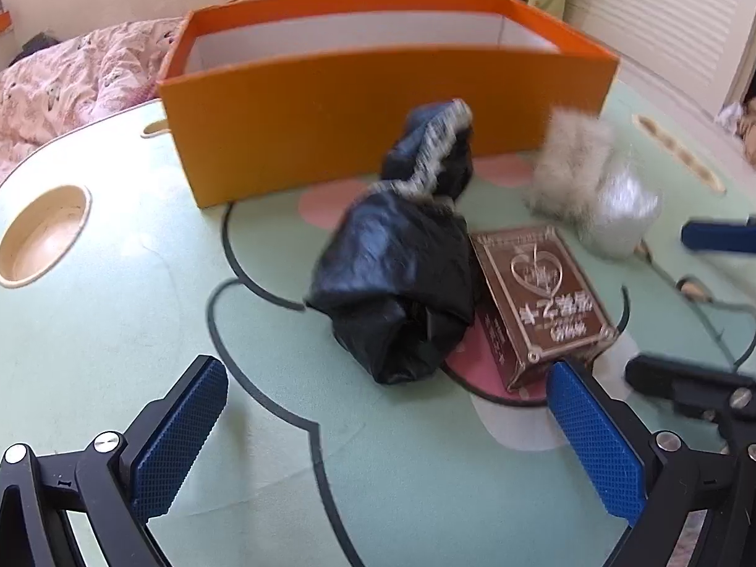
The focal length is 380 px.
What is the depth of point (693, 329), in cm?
13.3
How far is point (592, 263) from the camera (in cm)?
15.7
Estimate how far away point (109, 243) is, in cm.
15.1
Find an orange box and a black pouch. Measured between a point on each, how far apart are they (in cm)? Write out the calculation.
Orange box: at (292, 89), depth: about 13.4 cm
Black pouch: at (392, 279), depth: about 9.9 cm
Gap in the image plane: about 7.9 cm
Depth gap = 13.4 - 9.9 = 3.5 cm
Total distance = sqrt(gap in the image plane^2 + depth gap^2) = sqrt(7.9^2 + 3.5^2) = 8.6 cm
